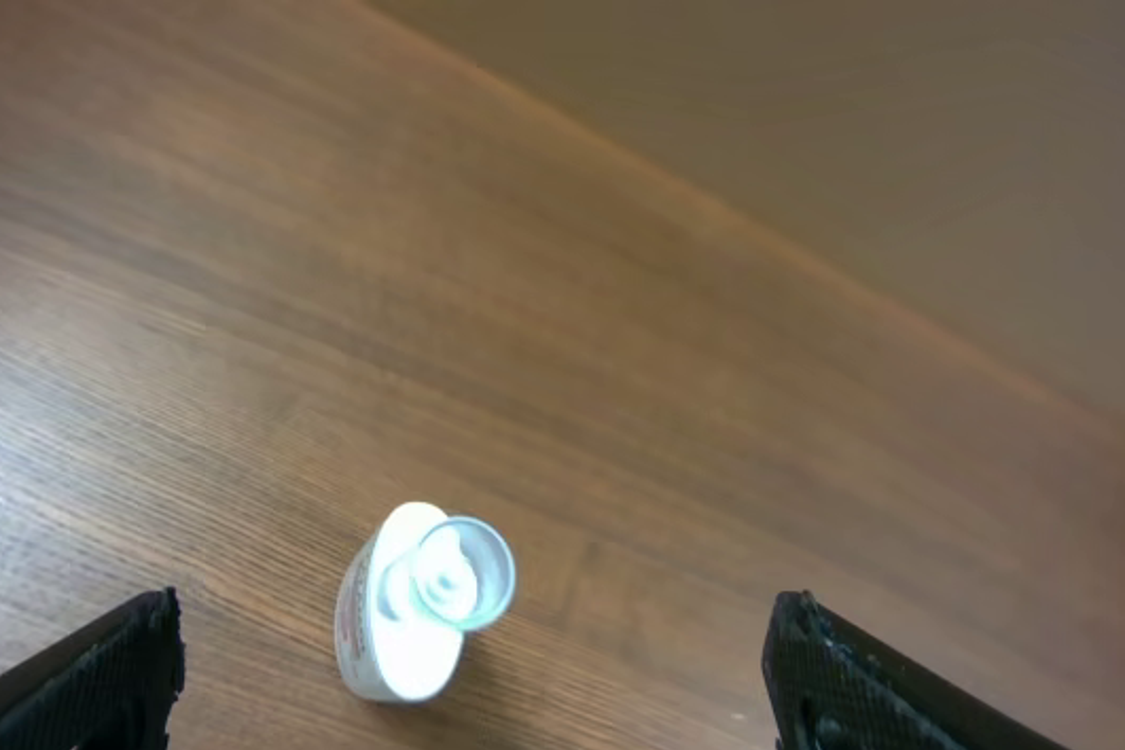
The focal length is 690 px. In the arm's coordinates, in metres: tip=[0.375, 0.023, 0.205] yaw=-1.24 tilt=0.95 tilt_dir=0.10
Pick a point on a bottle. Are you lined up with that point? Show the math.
Bottle: at (426, 590)
Spot straight below the gripper: (307, 686)
Error right in the picture ~ 0.016 m
Error up in the picture ~ 0.020 m
Picture right, in the arm's axes = (cos(yaw), sin(yaw)) = (cos(-1.24), sin(-1.24)) = (0.325, -0.946)
Picture up, in the arm's axes = (-sin(yaw), cos(yaw)) = (0.946, 0.325)
Move = error right * picture right + error up * picture up = 0.016 * (0.325, -0.946) + 0.020 * (0.946, 0.325) = (0.024, -0.009) m
Target = tip + move = (0.375, 0.023) + (0.024, -0.009) = (0.399, 0.014) m
Length of the move = sqrt(0.024**2 + (-0.009)**2) = 0.026 m
Lined up (within 0.02 m)? 0.026 >= 0.02, so no
